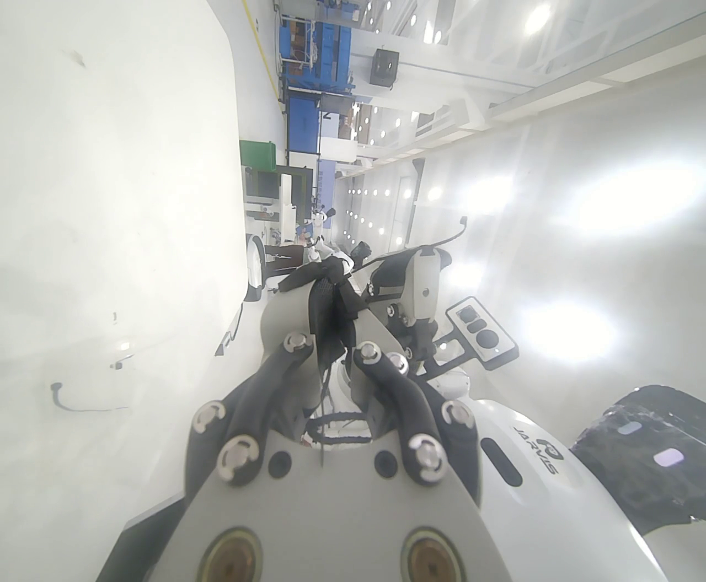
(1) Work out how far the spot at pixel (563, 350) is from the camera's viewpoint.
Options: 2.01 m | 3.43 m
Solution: 3.43 m
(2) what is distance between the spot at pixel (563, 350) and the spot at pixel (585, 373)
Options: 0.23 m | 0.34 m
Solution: 0.34 m
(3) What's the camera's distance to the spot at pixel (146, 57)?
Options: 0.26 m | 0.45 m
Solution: 0.26 m
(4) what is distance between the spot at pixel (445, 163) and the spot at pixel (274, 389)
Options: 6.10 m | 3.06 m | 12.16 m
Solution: 6.10 m
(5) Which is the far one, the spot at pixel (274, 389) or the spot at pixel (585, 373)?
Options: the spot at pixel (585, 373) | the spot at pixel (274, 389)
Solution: the spot at pixel (585, 373)
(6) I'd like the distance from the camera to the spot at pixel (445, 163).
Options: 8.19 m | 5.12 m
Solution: 5.12 m
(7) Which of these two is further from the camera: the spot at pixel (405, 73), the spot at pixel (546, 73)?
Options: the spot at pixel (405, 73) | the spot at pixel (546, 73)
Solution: the spot at pixel (405, 73)
